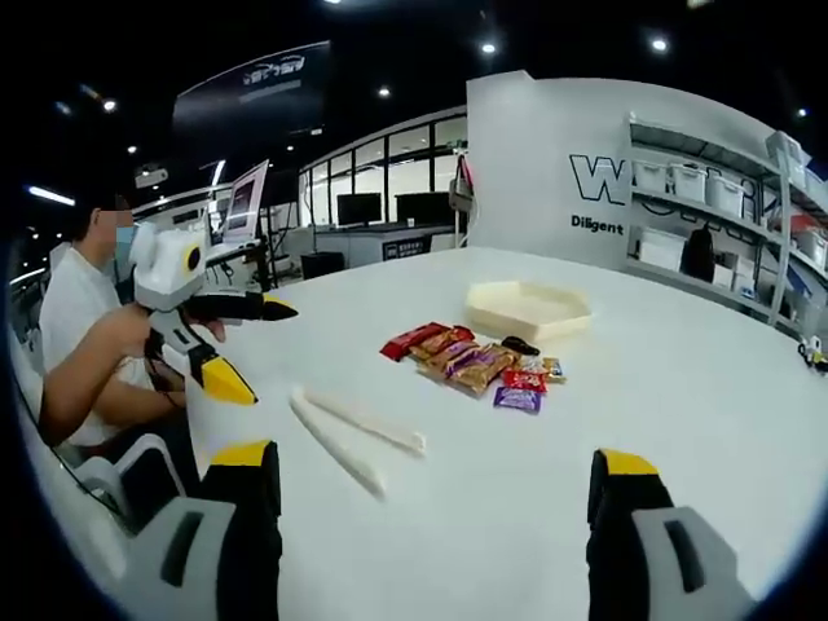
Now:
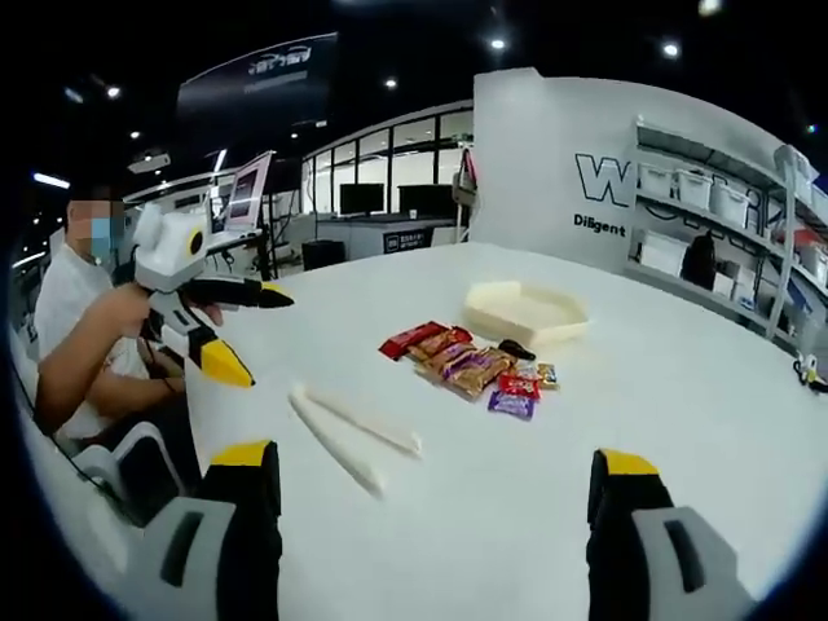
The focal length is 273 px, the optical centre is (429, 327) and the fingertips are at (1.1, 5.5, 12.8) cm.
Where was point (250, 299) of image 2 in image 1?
[253, 312]
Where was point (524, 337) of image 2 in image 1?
[527, 332]
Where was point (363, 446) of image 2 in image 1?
[364, 447]
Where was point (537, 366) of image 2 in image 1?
[542, 361]
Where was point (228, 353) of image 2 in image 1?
[229, 371]
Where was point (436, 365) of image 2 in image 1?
[439, 364]
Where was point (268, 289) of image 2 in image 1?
[271, 301]
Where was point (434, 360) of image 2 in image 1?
[436, 359]
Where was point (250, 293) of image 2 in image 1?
[252, 306]
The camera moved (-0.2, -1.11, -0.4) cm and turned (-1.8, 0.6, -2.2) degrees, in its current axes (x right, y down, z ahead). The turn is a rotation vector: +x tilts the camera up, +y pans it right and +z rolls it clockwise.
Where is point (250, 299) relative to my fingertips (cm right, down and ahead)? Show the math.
Same point in image 1: (253, 312)
Lens distortion: too large to triangulate
Depth by eye ≈ 25.5 cm
Right of the camera ≈ -19.9 cm
Down from the camera ≈ -3.1 cm
Offset = (right, down, depth) - fingertips = (-19.9, -3.1, 25.5) - (1.1, 5.5, 12.8) = (-21.0, -8.6, 12.7) cm
Between the fingers? no
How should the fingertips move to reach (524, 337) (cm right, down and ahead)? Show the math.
Same point in image 1: (527, 332)
Lens distortion: too large to triangulate
Depth by eye ≈ 33.3 cm
Right of the camera ≈ 12.1 cm
Down from the camera ≈ 1.2 cm
Offset = (right, down, depth) - fingertips = (12.1, 1.2, 33.3) - (1.1, 5.5, 12.8) = (11.0, -4.3, 20.5) cm
Between the fingers? no
